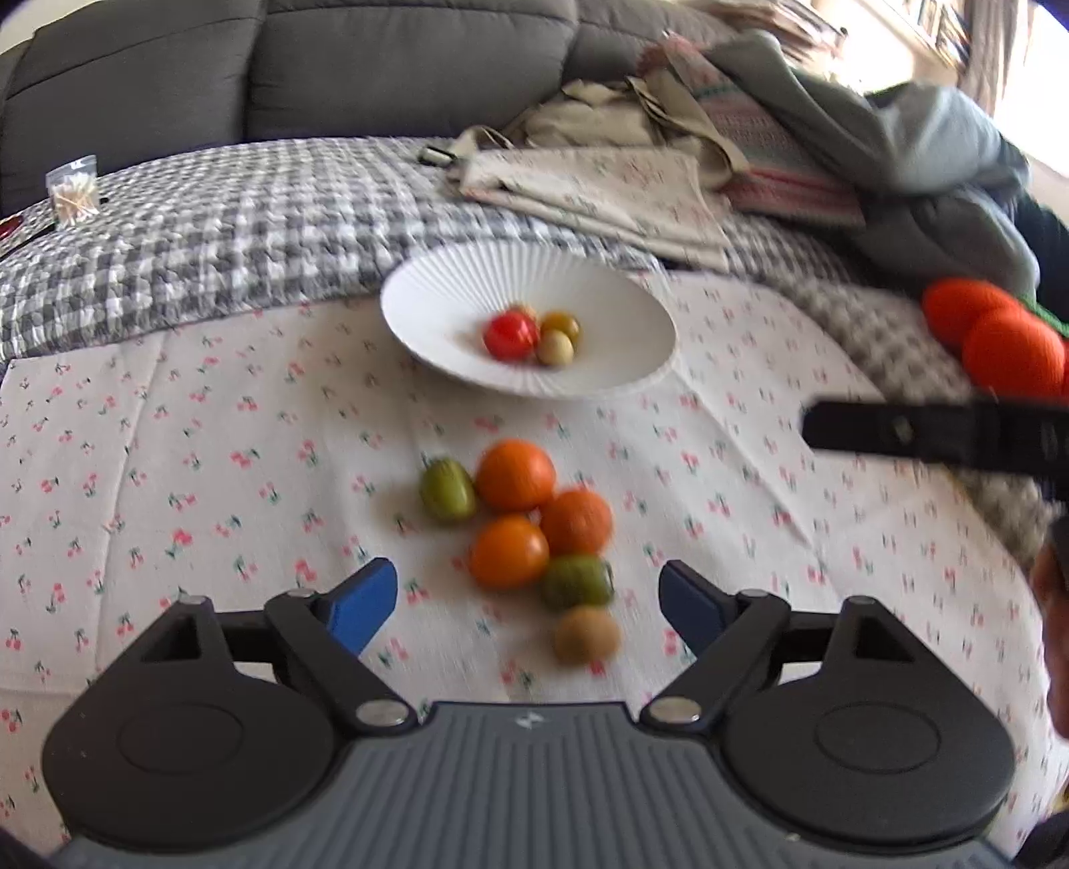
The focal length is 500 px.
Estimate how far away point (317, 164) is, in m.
0.531
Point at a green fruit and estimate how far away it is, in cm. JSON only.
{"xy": [573, 580], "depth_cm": 22.0}
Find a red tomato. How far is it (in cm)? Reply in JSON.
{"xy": [510, 336], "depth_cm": 33.7}
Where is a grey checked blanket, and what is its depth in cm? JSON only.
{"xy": [265, 224], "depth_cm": 36.6}
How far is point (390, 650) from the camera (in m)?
0.200
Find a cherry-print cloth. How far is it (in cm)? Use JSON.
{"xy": [239, 460], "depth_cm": 26.1}
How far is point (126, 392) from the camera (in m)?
0.280
